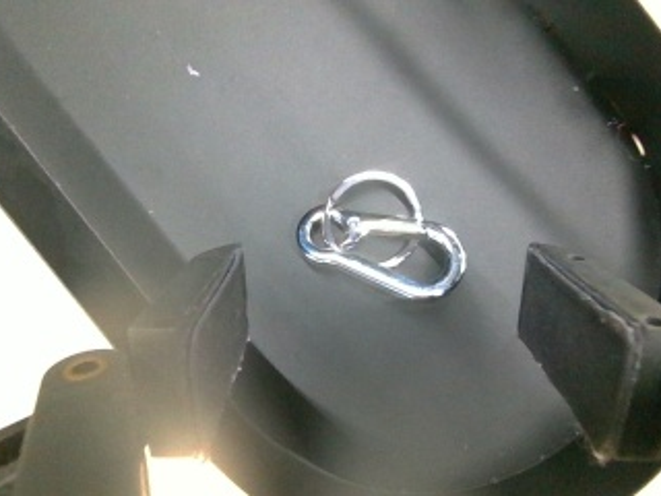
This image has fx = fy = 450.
pixel of the silver snap hook:
(387,251)
the point at (647,292) depth (from camera) (cm):
13.3
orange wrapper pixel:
Not found
depth of the point at (350,203) (cm):
13.9
